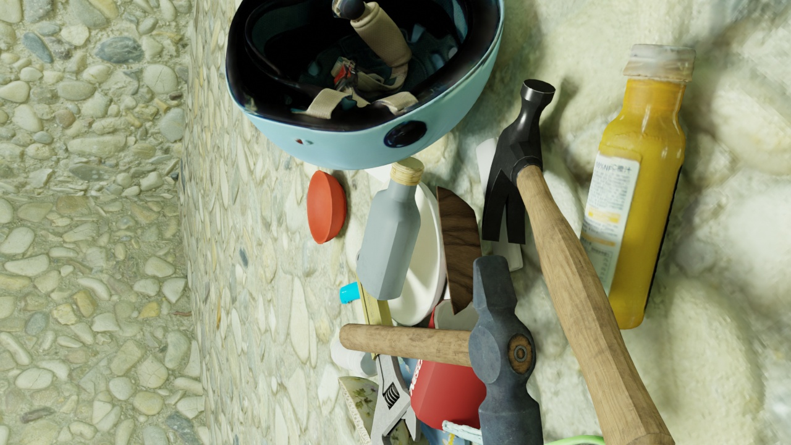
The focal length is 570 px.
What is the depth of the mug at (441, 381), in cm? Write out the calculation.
Edge pixels: (444, 300), (450, 421)
Actual size ≈ 12.1 cm
Apparent size = √((450 − 444)² + (421 − 300)²) = 121 px
Depth = focal length × actual size ÷ apparent size = 570 × 12.1 ÷ 121 = 57.0 cm
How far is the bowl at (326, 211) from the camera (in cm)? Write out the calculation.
Edge pixels: (321, 170), (321, 244)
Actual size ≈ 12.1 cm
Apparent size = 244 − 170 = 74 px
Depth = focal length × actual size ÷ apparent size = 570 × 12.1 ÷ 74 = 93.2 cm
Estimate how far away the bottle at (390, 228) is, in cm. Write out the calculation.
Edge pixels: (411, 157), (374, 297)
Actual size ≈ 16.3 cm
Apparent size = √((411 − 374)² + (297 − 157)²) = 145 px
Depth = focal length × actual size ÷ apparent size = 570 × 16.3 ÷ 145 = 64.1 cm
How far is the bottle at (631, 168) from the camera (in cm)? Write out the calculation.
Edge pixels: (690, 48), (620, 329)
Actual size ≈ 19.6 cm
Apparent size = √((690 − 620)² + (329 − 48)²) = 290 px
Depth = focal length × actual size ÷ apparent size = 570 × 19.6 ÷ 290 = 38.5 cm
